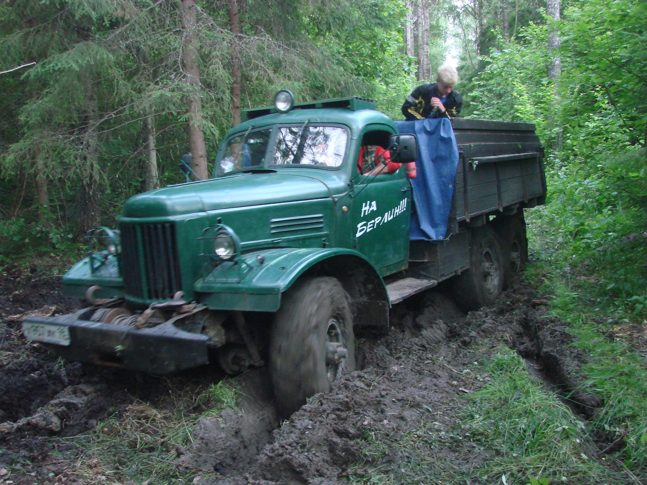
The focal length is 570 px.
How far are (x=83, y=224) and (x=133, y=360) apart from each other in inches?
255

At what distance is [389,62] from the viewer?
15.4 meters

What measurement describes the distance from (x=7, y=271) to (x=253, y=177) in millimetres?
5522

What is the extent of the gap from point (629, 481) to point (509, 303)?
3.90 meters

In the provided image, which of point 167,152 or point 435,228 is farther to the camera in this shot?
point 167,152

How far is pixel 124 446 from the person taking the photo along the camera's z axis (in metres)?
3.37

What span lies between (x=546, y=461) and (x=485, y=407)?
65cm

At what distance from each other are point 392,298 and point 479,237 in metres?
2.48

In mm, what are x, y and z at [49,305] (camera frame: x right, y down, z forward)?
(-3209, 738, 6621)

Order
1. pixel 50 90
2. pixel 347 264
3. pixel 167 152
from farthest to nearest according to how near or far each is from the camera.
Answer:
pixel 167 152, pixel 50 90, pixel 347 264

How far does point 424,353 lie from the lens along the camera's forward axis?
16.5 ft

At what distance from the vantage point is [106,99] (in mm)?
9023

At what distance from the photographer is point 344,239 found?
15.7 ft

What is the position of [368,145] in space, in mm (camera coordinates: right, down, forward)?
(418, -898, 5246)

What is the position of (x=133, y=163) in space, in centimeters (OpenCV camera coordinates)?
(-322, -134, 955)

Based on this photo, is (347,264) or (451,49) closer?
(347,264)

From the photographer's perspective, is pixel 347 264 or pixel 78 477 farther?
pixel 347 264

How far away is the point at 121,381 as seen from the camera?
13.5 feet

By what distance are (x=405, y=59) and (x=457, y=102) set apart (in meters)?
12.3

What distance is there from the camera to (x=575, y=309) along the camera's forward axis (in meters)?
5.70

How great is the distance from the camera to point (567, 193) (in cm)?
850

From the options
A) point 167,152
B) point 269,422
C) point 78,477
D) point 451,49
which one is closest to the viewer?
point 78,477

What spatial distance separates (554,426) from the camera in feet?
10.8
